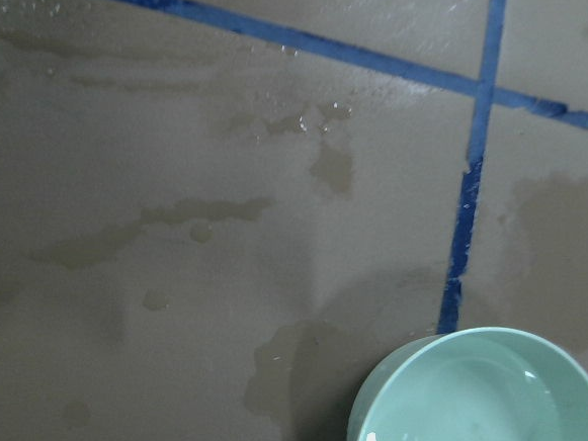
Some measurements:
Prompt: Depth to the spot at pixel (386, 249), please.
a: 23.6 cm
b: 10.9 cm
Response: a

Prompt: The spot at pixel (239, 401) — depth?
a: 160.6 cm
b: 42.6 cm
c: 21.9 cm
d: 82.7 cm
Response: c

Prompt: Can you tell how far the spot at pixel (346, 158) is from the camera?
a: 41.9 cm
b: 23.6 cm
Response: b

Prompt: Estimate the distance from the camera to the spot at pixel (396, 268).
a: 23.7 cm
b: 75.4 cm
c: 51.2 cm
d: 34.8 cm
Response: a

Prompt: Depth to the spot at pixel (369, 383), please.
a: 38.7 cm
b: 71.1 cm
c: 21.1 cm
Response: c

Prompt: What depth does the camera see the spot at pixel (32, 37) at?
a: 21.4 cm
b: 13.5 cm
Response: a

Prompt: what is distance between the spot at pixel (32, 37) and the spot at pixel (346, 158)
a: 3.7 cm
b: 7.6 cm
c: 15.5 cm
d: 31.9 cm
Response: c

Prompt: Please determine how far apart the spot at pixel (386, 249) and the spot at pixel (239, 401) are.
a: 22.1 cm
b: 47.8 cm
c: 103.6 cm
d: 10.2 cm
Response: d

